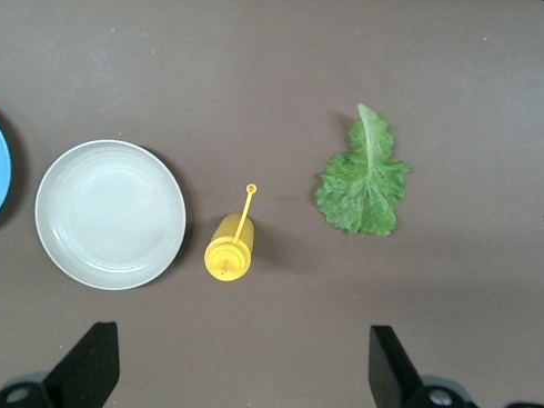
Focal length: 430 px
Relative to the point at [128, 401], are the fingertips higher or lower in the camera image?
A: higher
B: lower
A
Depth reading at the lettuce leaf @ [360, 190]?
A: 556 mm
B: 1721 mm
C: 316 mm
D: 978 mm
A
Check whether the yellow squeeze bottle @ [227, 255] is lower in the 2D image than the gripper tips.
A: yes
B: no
B
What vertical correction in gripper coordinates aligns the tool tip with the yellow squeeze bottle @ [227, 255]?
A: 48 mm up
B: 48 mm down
B
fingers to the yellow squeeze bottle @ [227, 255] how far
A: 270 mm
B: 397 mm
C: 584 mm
A
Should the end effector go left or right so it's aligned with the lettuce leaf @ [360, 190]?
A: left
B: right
B
